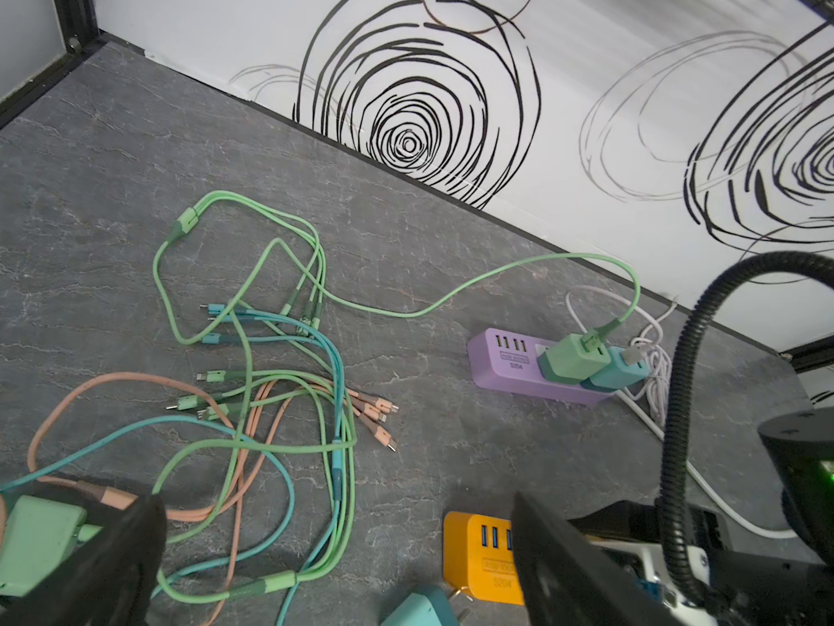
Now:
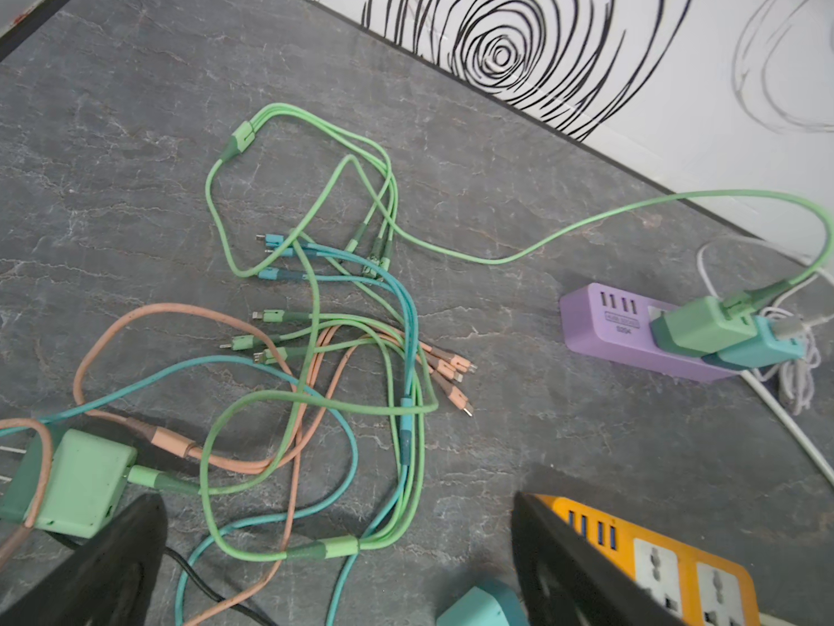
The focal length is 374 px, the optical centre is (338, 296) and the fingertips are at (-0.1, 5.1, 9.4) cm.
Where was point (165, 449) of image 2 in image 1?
[114, 506]
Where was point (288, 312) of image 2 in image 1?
[229, 372]
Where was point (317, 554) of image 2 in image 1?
[258, 589]
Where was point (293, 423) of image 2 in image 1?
[232, 469]
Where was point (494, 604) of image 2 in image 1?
[426, 602]
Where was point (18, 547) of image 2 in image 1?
out of view
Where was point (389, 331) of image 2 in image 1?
[320, 382]
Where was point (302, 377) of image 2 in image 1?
[240, 428]
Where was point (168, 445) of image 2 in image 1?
[117, 503]
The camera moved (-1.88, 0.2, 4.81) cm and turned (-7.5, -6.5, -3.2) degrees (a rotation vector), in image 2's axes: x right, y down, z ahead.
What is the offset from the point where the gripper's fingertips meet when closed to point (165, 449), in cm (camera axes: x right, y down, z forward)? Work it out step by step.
Same point in image 1: (114, 506)
Lens distortion: small, but non-square pixels can throw off triangulation
Estimated depth ~ 20.8 cm
Right of the camera ~ -9.6 cm
Down from the camera ~ 7.9 cm
Offset = (right, down, depth) - fingertips = (-9.6, 7.9, 20.8) - (-0.1, 5.1, 9.4) = (-9.5, 2.8, 11.4) cm
Between the fingers? no
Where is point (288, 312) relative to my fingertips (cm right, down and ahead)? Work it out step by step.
Same point in image 1: (229, 372)
Lens distortion: small
Without the rotation = (229, 372) rotated by (7.5, 6.5, 3.2) degrees = (273, 316)
Parallax in x = 273 - 288 = -15 px
Pixels from centre = 273 - 338 = -65 px
Depth = (focal length * move right - pixels from centre * move ahead) / parallax = (374 * (-1.88) - (-65) * 4.81) / (-15) = (-703.12 - (-312.65)) / (-15) = -390.47 / (-15) = 26.0 cm
Right of the camera = (x - centre x) * depth / focal length = (288 - 338) * 26.0 / 374 = -3.5 cm
Down from the camera = (y - centre y) * depth / focal length = (312 - 296) * 26.0 / 374 = 1.1 cm
Offset = (right, down, depth) - fingertips = (-3.5, 1.1, 26.0) - (-0.1, 5.1, 9.4) = (-3.4, -4.0, 16.6) cm
Between the fingers? no
